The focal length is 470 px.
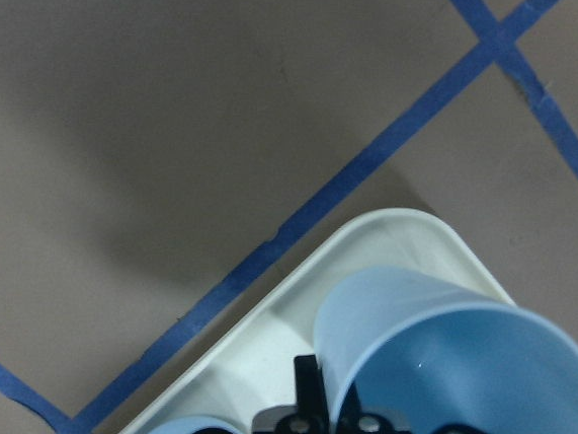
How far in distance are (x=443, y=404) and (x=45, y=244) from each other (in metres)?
0.169

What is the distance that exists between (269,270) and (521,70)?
132 millimetres

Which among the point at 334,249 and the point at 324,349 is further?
the point at 334,249

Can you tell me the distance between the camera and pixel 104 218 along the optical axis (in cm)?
18.3

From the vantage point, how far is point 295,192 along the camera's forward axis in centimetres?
19.1

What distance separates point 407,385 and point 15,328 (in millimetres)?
163

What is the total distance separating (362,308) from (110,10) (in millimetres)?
138

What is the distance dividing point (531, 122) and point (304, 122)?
9.7 centimetres

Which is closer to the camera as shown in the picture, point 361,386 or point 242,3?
point 242,3

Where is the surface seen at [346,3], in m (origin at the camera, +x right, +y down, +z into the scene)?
(0.022, -0.080, 0.177)

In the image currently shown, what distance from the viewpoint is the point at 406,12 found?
0.592ft

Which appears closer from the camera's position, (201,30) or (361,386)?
(201,30)

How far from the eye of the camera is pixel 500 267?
0.693 feet

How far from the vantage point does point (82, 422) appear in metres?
0.202

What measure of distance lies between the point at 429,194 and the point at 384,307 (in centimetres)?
6.6

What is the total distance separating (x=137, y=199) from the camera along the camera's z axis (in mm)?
183

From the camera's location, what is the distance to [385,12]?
180 millimetres

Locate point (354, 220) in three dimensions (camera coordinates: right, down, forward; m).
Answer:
(0.027, 0.001, 0.190)

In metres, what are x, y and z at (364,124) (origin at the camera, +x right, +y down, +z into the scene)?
(0.030, -0.037, 0.188)

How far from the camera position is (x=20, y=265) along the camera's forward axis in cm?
18.3

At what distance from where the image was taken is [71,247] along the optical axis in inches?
7.25
